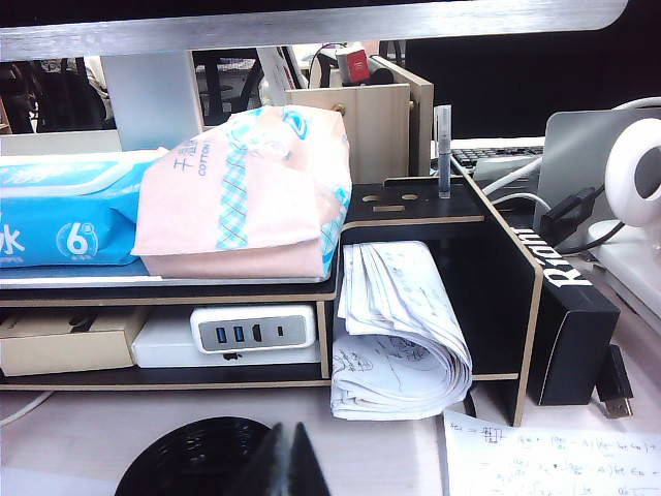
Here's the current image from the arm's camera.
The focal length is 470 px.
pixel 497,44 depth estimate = 26 in
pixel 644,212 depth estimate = 16 in
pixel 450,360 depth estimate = 11 in
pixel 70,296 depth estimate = 12 in
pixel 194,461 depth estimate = 12 in
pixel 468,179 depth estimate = 17 in
